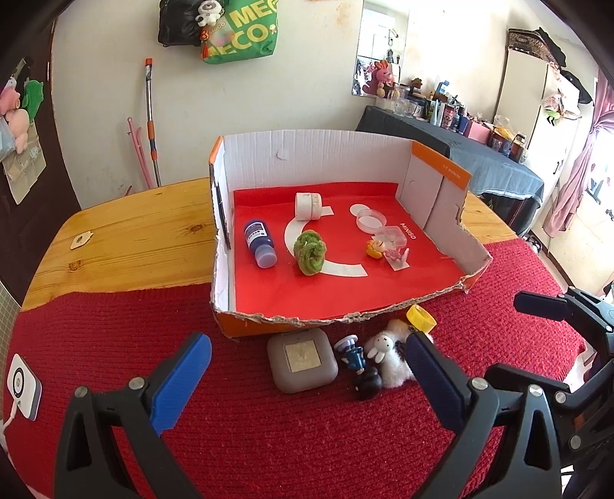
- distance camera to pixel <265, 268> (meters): 0.241
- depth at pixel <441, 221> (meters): 0.279
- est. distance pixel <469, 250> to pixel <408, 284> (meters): 0.095
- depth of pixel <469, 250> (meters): 0.232
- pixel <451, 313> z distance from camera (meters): 0.218
